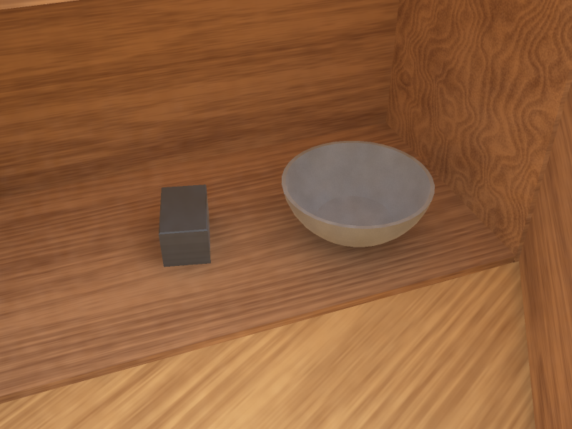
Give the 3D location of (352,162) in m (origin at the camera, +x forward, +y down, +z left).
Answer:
(0.528, -0.042, -0.054)

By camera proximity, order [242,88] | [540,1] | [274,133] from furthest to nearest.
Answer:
[274,133], [242,88], [540,1]

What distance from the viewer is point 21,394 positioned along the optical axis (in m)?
0.383

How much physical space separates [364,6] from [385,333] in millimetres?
281

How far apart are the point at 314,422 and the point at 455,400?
85 mm

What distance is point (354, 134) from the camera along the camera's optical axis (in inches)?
24.07

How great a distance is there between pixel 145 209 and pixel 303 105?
171mm

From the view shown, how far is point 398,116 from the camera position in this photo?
60.1 centimetres

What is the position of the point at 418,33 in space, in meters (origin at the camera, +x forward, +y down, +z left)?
(0.536, -0.149, -0.109)

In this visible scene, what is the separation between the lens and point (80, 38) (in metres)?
0.480

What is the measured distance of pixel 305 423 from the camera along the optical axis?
37.1cm

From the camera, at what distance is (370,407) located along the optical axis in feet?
1.247

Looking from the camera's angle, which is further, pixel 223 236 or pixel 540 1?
pixel 223 236

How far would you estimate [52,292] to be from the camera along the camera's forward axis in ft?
1.464

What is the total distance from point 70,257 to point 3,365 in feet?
0.327

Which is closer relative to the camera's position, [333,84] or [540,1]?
[540,1]

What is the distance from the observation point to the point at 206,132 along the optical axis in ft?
1.853
